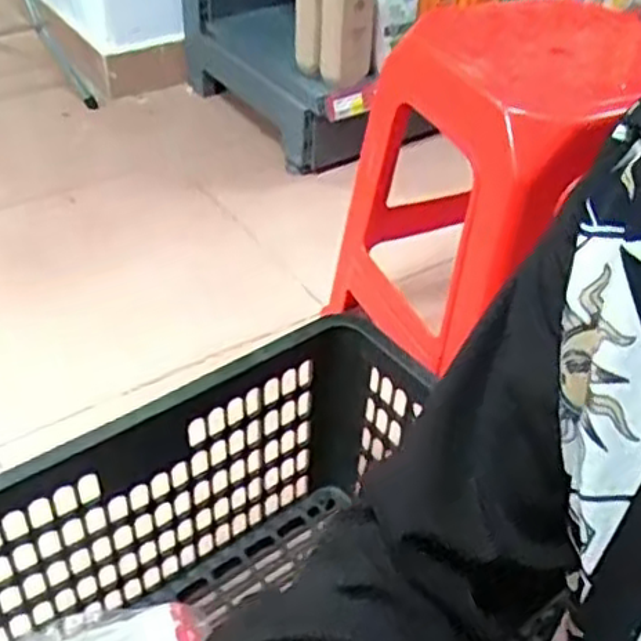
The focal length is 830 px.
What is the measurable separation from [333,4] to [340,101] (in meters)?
0.147

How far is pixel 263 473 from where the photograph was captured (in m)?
0.877

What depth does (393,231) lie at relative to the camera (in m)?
1.187

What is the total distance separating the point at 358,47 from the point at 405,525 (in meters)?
1.120

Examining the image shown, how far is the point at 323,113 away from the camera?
1.358 meters

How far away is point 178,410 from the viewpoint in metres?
0.737

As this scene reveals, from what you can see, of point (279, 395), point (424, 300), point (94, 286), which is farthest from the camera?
point (94, 286)

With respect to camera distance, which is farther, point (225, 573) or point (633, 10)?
point (633, 10)

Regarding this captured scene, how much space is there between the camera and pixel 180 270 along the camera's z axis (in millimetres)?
1672

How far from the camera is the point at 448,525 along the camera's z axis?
0.329 meters

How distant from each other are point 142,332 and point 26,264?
31.1 centimetres

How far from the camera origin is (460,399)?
347mm

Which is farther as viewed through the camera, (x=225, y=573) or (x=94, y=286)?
(x=94, y=286)

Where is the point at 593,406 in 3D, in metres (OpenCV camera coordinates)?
(0.094, 0.030, 0.286)

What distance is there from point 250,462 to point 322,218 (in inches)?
32.50

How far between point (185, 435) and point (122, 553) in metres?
0.142

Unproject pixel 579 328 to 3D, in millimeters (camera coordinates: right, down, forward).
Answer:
(93, 3, 295)

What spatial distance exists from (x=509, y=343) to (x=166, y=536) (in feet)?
1.902

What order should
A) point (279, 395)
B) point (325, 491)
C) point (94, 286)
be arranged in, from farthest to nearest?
point (94, 286) > point (325, 491) > point (279, 395)

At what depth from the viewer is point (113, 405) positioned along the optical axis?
1.109 metres

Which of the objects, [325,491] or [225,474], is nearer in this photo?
[225,474]

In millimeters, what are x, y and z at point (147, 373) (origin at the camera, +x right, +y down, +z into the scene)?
(-376, 116, 1826)

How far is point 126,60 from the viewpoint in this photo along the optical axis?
5.530ft
